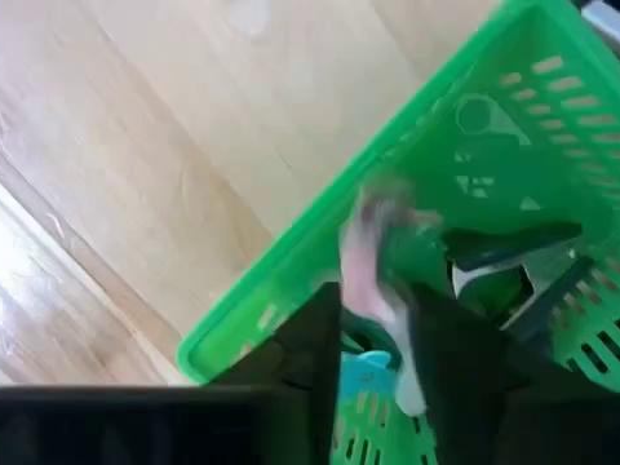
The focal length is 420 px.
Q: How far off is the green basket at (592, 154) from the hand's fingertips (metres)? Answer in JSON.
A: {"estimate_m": 0.091}
